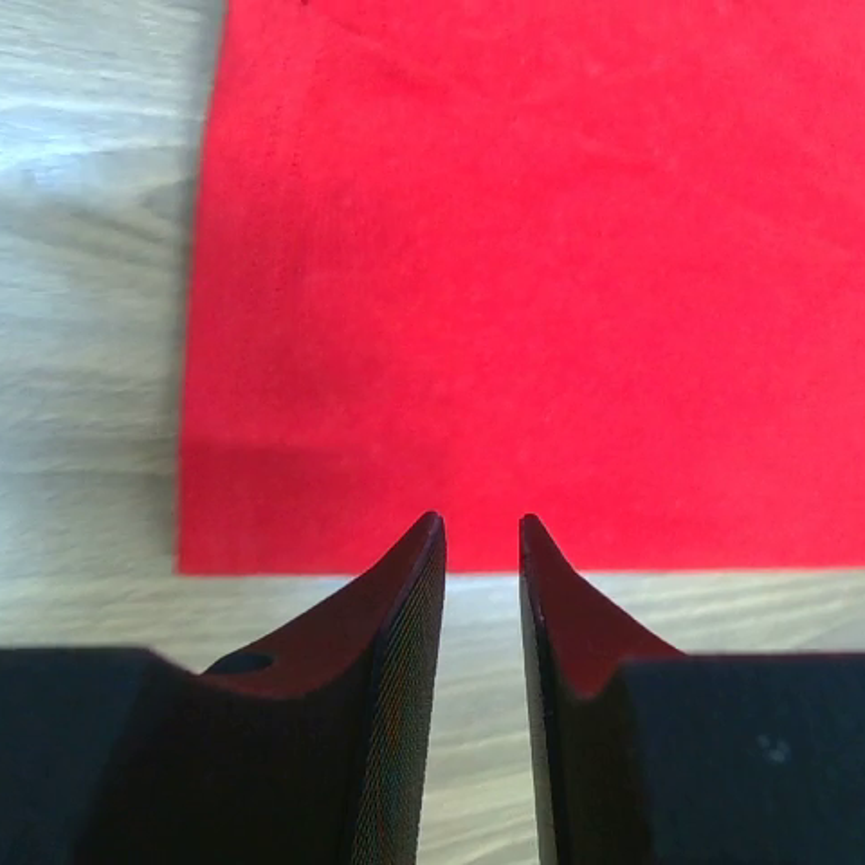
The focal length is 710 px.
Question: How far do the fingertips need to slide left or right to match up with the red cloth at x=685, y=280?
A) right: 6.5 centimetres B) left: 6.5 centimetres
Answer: A) right: 6.5 centimetres

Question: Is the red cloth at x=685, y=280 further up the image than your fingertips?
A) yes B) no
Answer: A) yes

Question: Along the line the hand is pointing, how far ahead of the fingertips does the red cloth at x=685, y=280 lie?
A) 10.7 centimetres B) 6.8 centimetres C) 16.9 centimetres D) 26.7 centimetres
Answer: A) 10.7 centimetres

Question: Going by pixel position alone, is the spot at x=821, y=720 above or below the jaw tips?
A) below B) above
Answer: A) below

